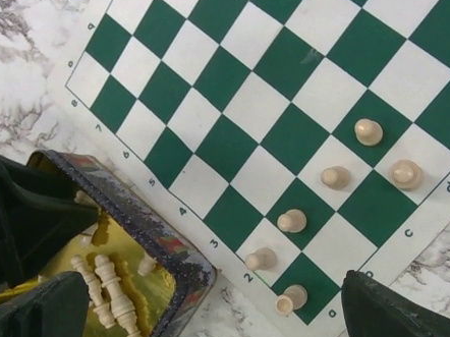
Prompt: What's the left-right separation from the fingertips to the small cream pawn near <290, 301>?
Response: Right 0.047 meters.

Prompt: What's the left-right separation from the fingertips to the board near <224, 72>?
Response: Right 0.003 meters.

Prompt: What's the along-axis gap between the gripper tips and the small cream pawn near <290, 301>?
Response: 0.067 meters.

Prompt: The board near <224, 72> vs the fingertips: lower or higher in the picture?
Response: Higher.

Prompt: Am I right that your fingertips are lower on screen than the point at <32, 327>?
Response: No.

